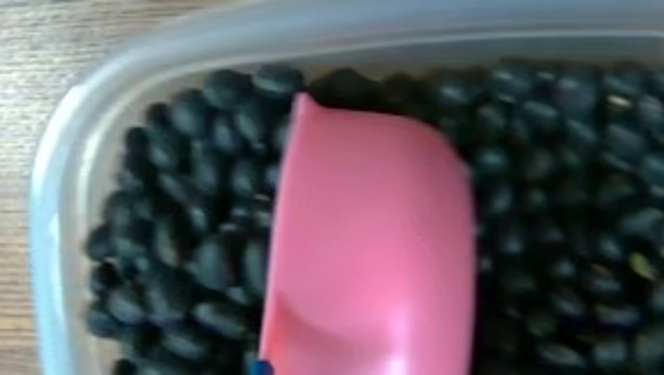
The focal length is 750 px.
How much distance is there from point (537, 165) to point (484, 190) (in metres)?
0.013

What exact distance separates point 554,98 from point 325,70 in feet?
0.162

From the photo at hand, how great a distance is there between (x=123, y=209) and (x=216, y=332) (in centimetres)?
3.4

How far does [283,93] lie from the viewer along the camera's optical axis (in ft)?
0.517

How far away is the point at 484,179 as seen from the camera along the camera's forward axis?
0.557 feet

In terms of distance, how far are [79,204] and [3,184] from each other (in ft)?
0.314

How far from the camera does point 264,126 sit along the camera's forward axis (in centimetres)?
15.8

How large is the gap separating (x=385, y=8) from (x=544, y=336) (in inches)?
3.30

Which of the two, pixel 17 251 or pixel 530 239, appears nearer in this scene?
pixel 530 239

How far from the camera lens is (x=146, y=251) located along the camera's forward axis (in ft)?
0.530

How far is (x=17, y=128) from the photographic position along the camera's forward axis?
9.26 inches

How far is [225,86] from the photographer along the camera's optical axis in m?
0.157

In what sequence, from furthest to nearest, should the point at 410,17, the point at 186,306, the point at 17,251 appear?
the point at 17,251 → the point at 186,306 → the point at 410,17

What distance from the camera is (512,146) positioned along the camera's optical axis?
6.66 inches

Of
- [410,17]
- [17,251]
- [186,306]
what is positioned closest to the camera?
[410,17]

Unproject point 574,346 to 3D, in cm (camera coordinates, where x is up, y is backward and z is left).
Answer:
(-3.5, -17.1, -5.3)

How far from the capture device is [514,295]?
0.560ft

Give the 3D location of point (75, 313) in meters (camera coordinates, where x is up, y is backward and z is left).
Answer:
(-0.028, -0.160, 0.056)

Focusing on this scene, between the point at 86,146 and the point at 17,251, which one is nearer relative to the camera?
the point at 86,146

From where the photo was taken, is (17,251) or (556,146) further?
(17,251)

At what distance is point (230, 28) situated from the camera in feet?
0.465

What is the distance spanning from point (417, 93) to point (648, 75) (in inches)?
1.85

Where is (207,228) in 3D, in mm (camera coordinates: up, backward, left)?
(-9, -161, 27)
